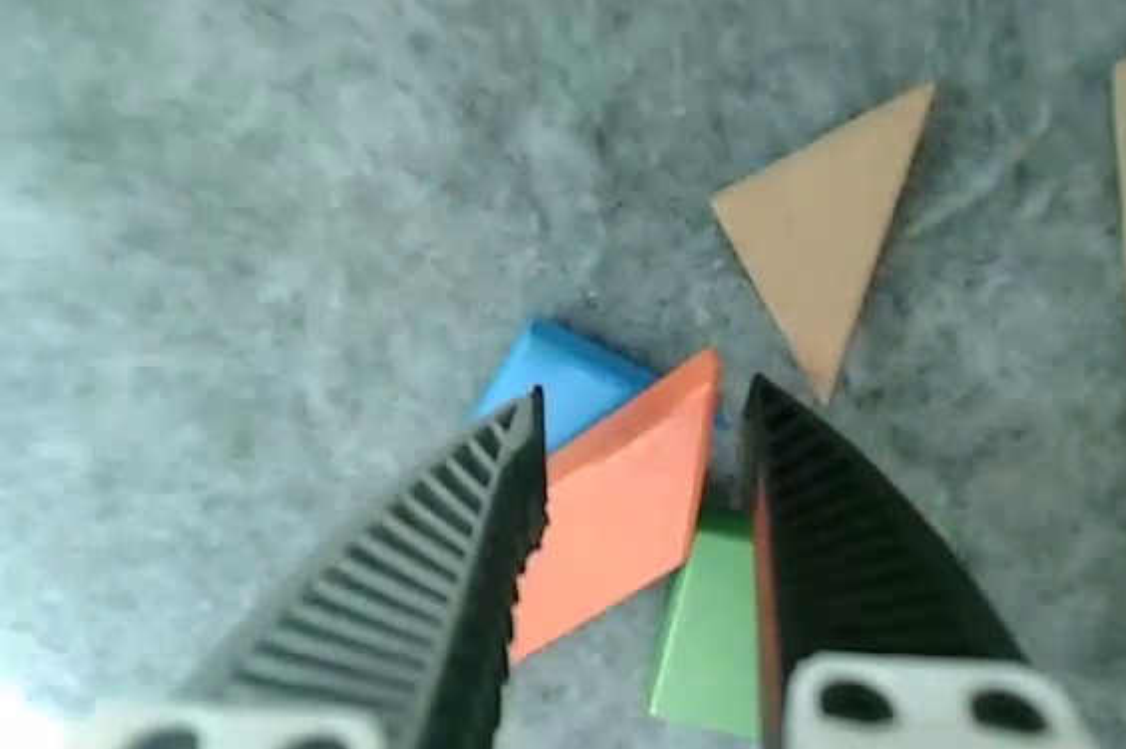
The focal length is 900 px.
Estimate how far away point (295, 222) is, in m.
0.13
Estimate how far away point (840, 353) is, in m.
0.13
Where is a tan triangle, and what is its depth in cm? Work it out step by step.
Position in the image: (828, 224)
Edges: (724, 189), (886, 245)
Span in pixels = sqrt((886 - 724)^2 + (245 - 189)^2) = 171 px
Real span: about 2.4 cm
Depth = focal length * real span / span in pixels = 900 * 2.4 / 171 = 12.6 cm
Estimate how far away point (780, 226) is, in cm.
12.6
